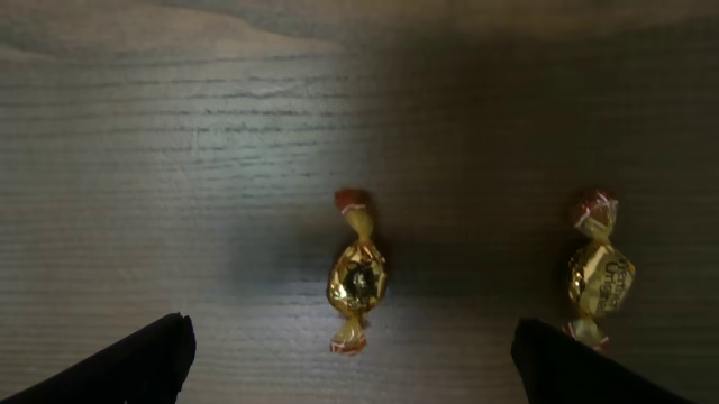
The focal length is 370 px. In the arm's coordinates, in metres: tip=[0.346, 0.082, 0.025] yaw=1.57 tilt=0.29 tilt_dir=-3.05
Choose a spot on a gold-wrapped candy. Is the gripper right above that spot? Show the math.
Gold-wrapped candy: pixel (357, 275)
Spot straight below the gripper: (361, 279)
Error right in the image ≈ -0.001 m
Error up in the image ≈ 0.001 m
Image right, in the arm's axes = (cos(yaw), sin(yaw)) = (cos(1.57), sin(1.57)) = (0.001, 1.000)
Image up, in the arm's axes = (-sin(yaw), cos(yaw)) = (-1.000, 0.001)
Move = error right × image right + error up × image up = -0.001 × (0.001, 1.000) + 0.001 × (-1.000, 0.001) = (-0.001, -0.001) m
Goal = tip + move = (0.346, 0.082) + (-0.001, -0.001) = (0.345, 0.081) m
Distance to move = √((-0.001)² + (-0.001)²) = 0.001 m
Lined up (within 0.02 m)? 0.001 < 0.02, so yes
